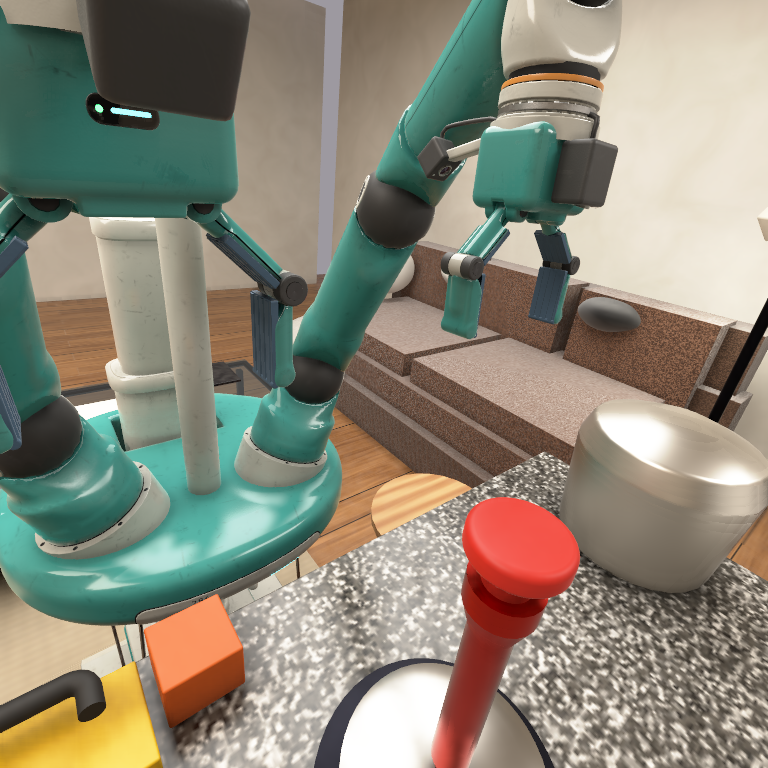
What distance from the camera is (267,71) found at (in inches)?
164.48

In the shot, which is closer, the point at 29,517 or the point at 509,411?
the point at 29,517

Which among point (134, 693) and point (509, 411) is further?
point (509, 411)

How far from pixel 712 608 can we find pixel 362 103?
4.69m

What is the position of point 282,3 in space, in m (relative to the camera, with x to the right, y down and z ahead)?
(-0.953, -3.573, 4.029)

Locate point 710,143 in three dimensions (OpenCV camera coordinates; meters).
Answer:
(1.634, -1.204, 2.147)

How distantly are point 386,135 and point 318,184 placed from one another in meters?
1.29

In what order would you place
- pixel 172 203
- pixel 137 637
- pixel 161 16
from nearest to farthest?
pixel 161 16
pixel 172 203
pixel 137 637

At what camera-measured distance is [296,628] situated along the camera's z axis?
0.41 metres

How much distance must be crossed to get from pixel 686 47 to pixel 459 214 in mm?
1623

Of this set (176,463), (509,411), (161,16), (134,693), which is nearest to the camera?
(161,16)

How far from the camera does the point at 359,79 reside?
4.06m

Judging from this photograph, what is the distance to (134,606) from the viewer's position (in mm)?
550

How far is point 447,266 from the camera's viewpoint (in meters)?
0.28

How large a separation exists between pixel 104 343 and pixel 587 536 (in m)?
3.54

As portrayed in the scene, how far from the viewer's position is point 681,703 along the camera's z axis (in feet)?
1.27

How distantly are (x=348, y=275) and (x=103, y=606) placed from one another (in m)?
0.52

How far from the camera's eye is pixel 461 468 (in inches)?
74.08

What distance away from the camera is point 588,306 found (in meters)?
2.10

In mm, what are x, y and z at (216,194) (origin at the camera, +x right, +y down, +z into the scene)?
(-60, -68, 153)

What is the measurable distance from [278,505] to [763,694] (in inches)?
23.77

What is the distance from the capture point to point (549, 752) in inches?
13.44
